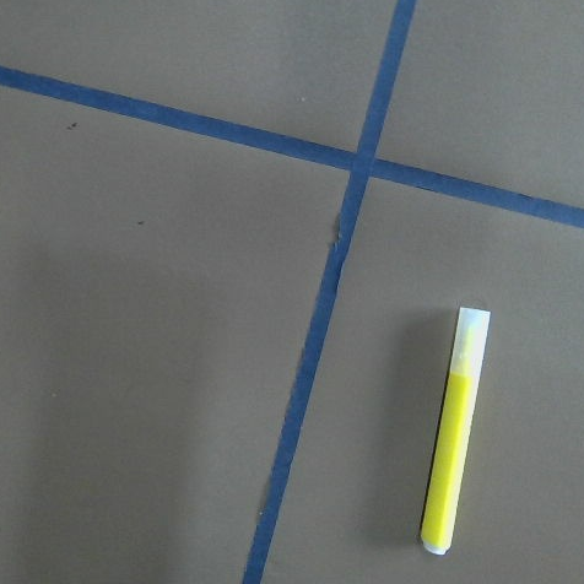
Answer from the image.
Input: the yellow pen, width
Output: 1.6 centimeters
